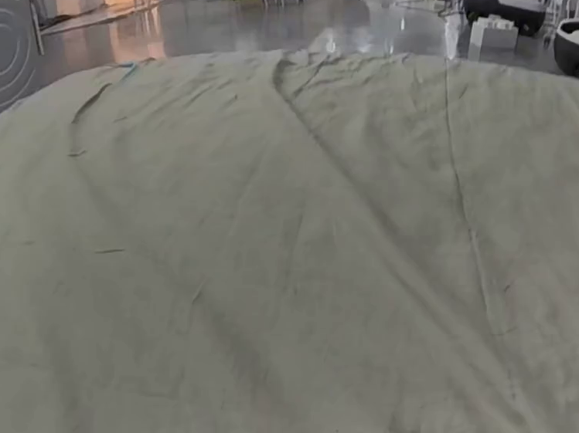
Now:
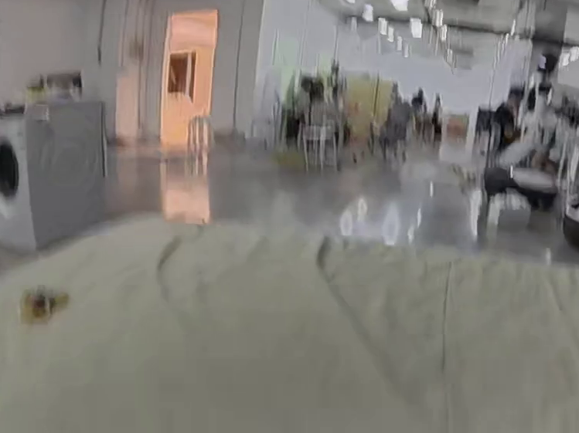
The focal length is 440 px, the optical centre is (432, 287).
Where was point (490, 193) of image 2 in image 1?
[471, 16]
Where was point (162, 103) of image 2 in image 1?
out of view
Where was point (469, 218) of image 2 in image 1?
[448, 44]
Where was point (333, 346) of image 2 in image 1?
[299, 187]
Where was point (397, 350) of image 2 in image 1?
[392, 184]
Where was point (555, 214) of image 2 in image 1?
[542, 40]
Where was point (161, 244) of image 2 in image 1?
[83, 98]
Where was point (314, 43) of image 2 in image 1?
out of view
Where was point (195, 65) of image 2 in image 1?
out of view
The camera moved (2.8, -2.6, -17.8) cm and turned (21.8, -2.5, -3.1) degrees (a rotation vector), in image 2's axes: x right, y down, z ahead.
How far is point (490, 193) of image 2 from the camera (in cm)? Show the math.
Same point in image 1: (471, 16)
Lens distortion: too large to triangulate
Depth by eye ~ 399.4 cm
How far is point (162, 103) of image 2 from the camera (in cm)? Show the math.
Same point in image 1: out of view, so can't triangulate
Depth by eye ~ 582.0 cm
